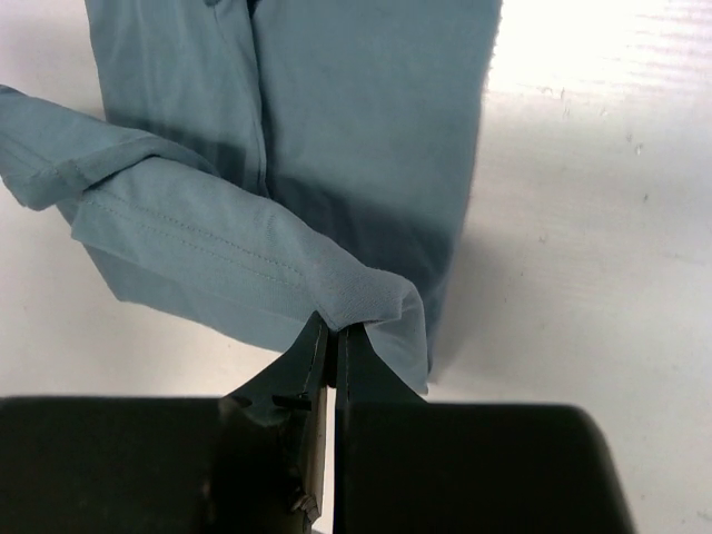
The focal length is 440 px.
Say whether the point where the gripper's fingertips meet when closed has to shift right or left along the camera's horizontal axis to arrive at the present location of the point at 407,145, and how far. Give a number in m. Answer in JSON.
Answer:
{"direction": "right", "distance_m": 0.033}

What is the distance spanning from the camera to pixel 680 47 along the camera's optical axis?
0.173 m

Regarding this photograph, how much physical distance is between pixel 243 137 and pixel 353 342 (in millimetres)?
178

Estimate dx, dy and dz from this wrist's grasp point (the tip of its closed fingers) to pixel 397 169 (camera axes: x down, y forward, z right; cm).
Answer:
(-7.1, 8.0, 2.8)

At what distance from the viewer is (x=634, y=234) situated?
20.3 cm

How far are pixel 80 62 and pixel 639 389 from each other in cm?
38.4

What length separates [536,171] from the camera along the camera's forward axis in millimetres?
208

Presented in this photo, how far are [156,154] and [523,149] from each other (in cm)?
17.9

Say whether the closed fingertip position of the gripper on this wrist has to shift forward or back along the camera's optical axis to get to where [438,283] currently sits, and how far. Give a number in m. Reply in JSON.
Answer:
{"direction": "forward", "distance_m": 0.094}

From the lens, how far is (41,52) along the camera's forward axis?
28.3cm

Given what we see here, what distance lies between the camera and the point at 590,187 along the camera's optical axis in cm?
20.3

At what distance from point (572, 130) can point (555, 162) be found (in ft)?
0.051

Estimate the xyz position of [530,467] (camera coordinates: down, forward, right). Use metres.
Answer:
(0.014, 0.030, 0.012)

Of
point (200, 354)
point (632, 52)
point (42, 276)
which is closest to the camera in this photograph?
point (632, 52)

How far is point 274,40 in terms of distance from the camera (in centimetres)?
22.8

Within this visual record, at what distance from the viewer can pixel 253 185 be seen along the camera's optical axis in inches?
10.03

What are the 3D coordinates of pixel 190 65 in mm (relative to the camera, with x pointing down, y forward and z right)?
(-120, 249, -96)

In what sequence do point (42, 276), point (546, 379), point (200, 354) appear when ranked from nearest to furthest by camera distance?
point (546, 379) < point (200, 354) < point (42, 276)

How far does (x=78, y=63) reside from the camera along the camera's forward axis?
0.907 ft

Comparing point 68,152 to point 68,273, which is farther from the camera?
point 68,273

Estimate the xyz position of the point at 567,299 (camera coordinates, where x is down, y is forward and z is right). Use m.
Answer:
(0.014, 0.225, 0.110)

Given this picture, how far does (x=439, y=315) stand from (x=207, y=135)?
17.3 centimetres

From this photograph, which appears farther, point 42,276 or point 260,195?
point 42,276

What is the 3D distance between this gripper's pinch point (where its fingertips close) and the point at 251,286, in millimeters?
61

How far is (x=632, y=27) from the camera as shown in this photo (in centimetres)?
17.6

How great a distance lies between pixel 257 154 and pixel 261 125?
1.6cm

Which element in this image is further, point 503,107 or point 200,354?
point 200,354
